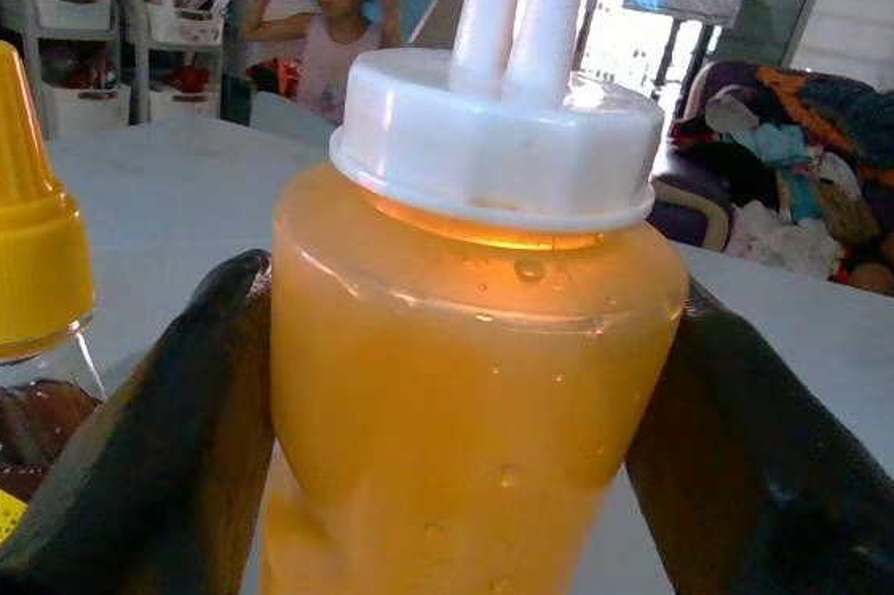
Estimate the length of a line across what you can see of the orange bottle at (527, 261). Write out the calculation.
Physical size ≈ 4.6 cm
Edge pixels: (272, 253), (682, 267)
Apparent size = √((682 - 272)² + (267 - 253)²) = 410 px
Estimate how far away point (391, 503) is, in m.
0.07
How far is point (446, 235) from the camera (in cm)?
6.5
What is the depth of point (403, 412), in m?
0.07
